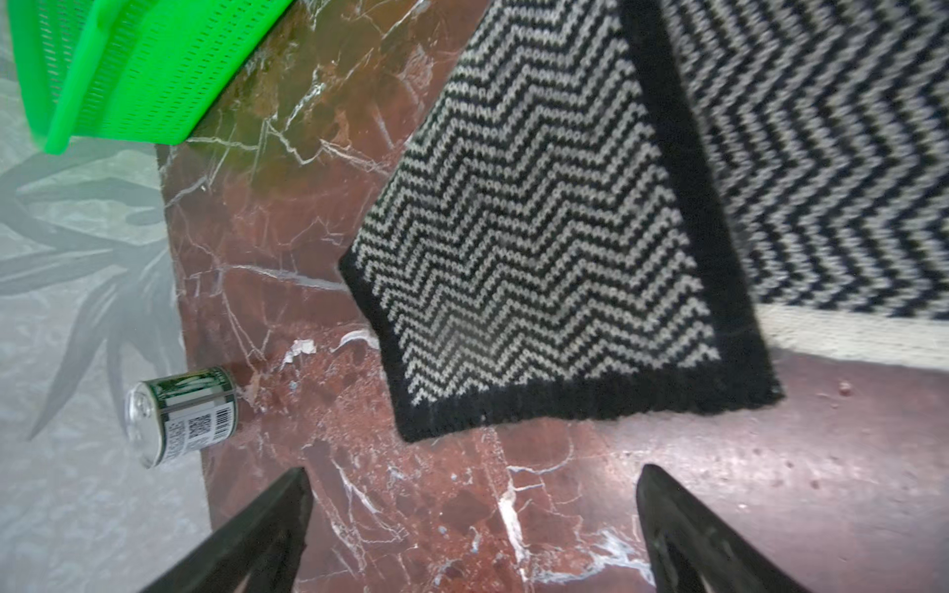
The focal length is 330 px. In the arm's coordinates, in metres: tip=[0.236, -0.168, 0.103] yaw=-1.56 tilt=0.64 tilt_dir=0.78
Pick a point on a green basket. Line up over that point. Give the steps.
Green basket: pixel (123, 66)
Spot straight below the gripper: (552, 391)
Error right in the image ~ -0.301 m
Error up in the image ~ 0.206 m
Image right, in the arm's axes = (cos(yaw), sin(yaw)) = (cos(-1.56), sin(-1.56)) = (0.011, -1.000)
Image up, in the arm's axes = (-sin(yaw), cos(yaw)) = (1.000, 0.011)
Move = error right * image right + error up * image up = -0.301 * (0.011, -1.000) + 0.206 * (1.000, 0.011) = (0.203, 0.303) m
Target = tip + move = (0.236, -0.168) + (0.203, 0.303) = (0.439, 0.135) m
Length of the move = sqrt(0.203**2 + 0.303**2) = 0.365 m
Already lined up (within 0.02 m)? 0.365 >= 0.02, so no
